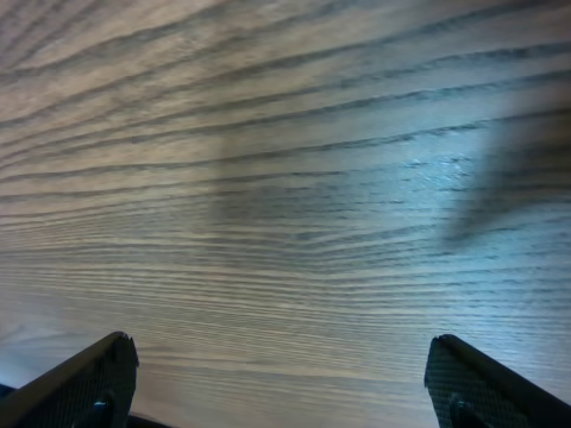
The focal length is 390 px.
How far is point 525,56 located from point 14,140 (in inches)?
5.99

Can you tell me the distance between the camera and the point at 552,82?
6.7cm

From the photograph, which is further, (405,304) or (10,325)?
(10,325)

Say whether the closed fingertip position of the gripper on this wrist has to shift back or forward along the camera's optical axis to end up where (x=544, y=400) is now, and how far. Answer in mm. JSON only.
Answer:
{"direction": "back", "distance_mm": 33}

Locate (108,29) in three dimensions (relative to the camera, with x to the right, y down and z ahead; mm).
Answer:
(-41, -43, 89)

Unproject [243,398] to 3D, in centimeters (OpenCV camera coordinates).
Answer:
(-2.9, 12.5, 26.0)

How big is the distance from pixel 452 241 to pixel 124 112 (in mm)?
95

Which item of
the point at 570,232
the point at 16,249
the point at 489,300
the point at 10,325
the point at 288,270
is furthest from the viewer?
the point at 10,325

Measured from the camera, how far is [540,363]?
4.90 inches

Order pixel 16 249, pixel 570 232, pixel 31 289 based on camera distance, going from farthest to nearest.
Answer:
1. pixel 31 289
2. pixel 16 249
3. pixel 570 232

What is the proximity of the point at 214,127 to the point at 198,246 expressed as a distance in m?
0.057

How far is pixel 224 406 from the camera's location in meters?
0.289

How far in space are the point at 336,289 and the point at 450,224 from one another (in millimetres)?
49

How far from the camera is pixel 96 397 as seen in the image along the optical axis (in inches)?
2.99

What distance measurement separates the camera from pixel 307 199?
10.7 centimetres

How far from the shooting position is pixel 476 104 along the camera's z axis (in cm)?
7.4

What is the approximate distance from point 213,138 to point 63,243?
0.121 meters

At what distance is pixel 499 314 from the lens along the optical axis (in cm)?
11.4

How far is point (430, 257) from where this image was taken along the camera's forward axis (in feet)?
0.351

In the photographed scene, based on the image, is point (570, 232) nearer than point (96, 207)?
Yes

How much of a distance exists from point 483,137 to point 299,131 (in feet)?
0.129

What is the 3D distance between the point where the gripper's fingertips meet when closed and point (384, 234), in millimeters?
42

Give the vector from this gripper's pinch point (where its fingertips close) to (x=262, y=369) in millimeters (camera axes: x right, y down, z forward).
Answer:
(-11, 50, 114)

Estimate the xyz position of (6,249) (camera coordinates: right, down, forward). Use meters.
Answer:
(-0.155, 0.019, 0.210)

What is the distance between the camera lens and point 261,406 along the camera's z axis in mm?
258

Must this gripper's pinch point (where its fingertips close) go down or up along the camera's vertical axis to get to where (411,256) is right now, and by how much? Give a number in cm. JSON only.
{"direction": "up", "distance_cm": 2.3}

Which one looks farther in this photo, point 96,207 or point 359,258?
point 96,207
